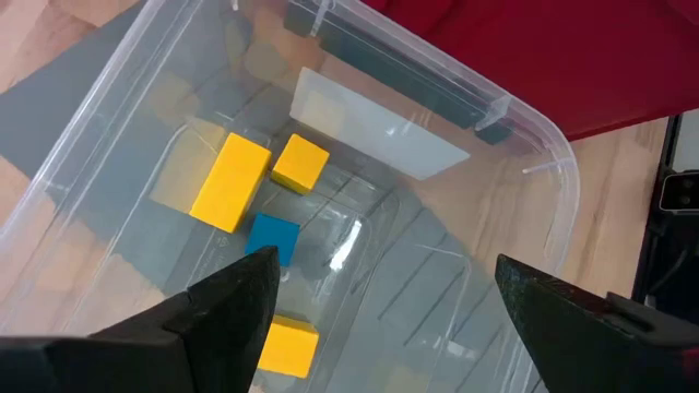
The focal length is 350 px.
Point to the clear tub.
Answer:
[552,164]

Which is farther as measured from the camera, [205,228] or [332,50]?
[205,228]

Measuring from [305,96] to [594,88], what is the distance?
200 mm

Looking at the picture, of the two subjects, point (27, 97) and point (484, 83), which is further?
point (27, 97)

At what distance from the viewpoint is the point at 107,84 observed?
0.382 ft

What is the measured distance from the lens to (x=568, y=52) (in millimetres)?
224

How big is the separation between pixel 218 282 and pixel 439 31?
9.48 inches

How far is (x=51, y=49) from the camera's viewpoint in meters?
0.24

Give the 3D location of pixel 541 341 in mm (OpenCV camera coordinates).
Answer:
(45, 34, 84)

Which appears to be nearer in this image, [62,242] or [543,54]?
[62,242]

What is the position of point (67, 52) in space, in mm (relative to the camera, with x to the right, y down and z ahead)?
(-199, -102, 244)

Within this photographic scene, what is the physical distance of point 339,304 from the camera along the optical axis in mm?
281

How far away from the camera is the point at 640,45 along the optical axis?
0.650ft

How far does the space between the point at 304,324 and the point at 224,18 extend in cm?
20.3

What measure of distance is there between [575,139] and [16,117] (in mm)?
430

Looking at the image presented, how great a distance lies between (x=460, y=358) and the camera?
30.6 centimetres

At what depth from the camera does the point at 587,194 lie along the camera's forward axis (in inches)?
14.31

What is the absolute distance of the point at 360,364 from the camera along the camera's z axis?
282 millimetres
